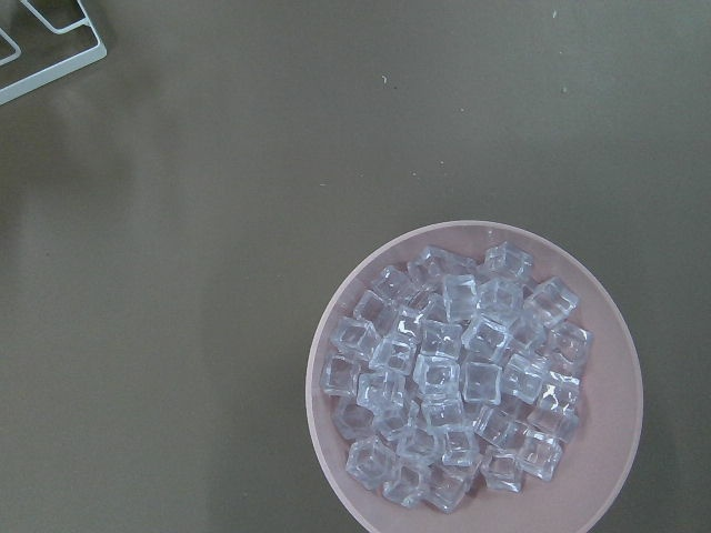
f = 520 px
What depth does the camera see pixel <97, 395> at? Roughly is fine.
375mm.
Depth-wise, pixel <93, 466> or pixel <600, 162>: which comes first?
Pixel <93, 466>.
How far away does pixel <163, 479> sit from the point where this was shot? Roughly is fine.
369mm.
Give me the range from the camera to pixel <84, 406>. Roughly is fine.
373mm.
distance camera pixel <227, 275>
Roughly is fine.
397mm.
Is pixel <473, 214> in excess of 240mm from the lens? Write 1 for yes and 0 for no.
1
